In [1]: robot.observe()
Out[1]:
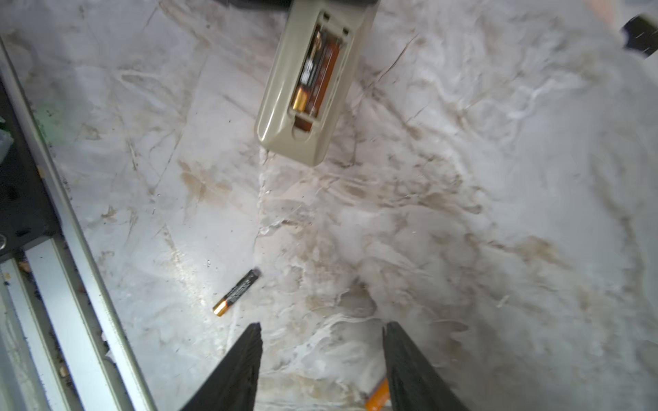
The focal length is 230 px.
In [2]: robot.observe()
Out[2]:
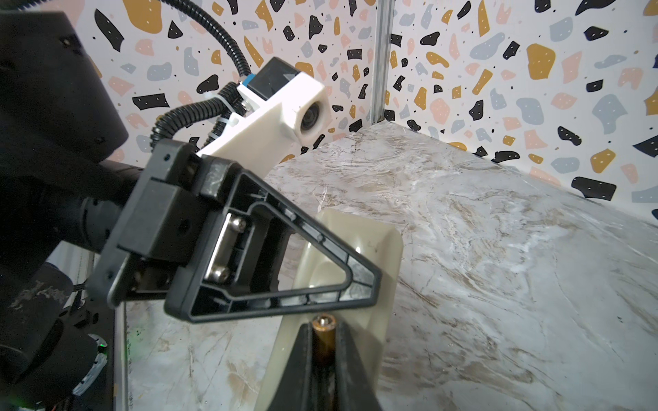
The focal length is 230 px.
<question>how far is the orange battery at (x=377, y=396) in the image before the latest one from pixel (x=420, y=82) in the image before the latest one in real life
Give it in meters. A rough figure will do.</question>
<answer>roughly 0.32 metres</answer>
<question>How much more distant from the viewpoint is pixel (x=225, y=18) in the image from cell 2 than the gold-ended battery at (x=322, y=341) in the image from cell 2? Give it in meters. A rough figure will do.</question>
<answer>roughly 0.37 metres</answer>
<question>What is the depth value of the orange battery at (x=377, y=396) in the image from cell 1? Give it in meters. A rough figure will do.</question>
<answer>roughly 0.20 metres</answer>
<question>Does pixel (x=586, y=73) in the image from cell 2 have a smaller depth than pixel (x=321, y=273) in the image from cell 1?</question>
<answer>nope</answer>
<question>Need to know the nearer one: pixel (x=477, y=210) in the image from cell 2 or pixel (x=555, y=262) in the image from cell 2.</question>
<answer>pixel (x=555, y=262) in the image from cell 2</answer>
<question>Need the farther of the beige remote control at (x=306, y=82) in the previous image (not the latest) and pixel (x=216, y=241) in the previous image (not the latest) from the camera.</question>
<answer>pixel (x=216, y=241) in the previous image (not the latest)</answer>
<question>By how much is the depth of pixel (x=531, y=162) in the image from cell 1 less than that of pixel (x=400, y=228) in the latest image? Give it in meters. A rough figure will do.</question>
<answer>0.11 metres</answer>
